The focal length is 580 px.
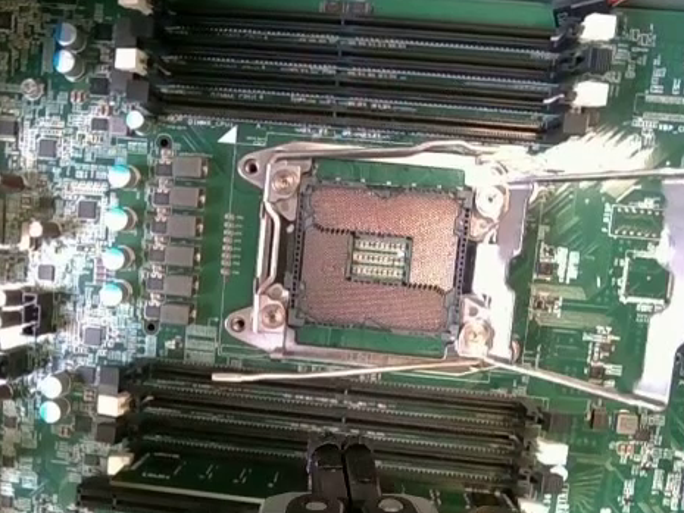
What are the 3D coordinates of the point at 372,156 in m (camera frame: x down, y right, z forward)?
(-0.034, 0.010, 0.202)

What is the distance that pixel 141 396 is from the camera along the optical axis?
197 mm

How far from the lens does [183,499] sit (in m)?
0.20

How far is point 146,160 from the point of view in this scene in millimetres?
203

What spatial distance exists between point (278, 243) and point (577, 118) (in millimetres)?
102

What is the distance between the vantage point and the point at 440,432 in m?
0.20

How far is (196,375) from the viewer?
201 mm

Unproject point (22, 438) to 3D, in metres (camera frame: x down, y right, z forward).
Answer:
(0.069, -0.120, 0.206)

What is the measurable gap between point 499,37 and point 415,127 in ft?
0.13

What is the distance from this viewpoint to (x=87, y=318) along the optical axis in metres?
0.20

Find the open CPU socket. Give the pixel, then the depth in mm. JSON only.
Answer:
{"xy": [371, 249], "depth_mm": 202}

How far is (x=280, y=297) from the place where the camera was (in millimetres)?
201

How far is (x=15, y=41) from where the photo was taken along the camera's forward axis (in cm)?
20.4

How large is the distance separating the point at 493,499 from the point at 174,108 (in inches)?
6.81

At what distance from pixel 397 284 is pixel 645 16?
12.0 centimetres
